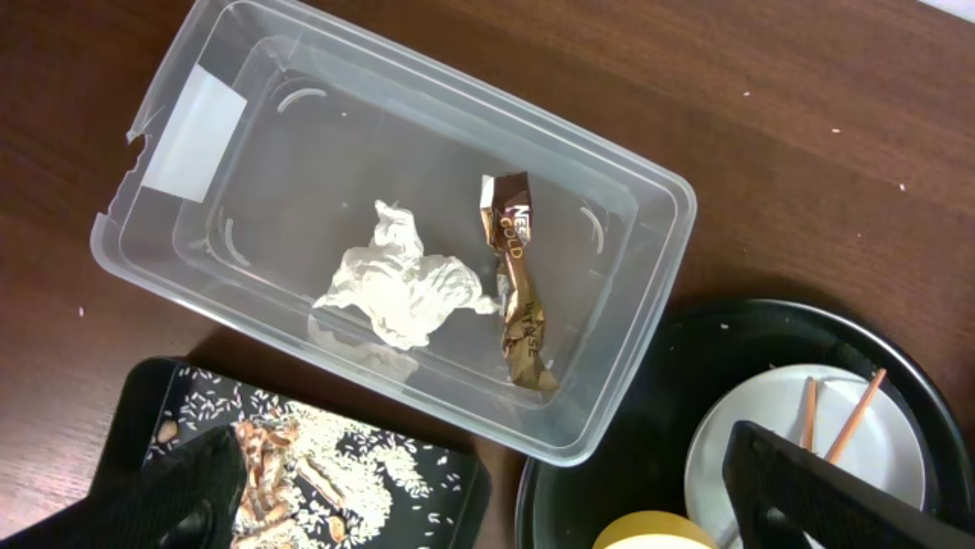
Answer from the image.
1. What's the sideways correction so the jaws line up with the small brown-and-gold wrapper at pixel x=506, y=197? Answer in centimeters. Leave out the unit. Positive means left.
-1.2
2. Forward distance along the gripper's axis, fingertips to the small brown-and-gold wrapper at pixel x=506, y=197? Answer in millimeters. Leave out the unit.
264
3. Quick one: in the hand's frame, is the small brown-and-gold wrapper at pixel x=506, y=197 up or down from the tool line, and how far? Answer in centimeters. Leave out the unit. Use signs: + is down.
3.1
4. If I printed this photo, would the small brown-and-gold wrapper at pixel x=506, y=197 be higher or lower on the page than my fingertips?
higher
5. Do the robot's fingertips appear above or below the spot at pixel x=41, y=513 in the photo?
above
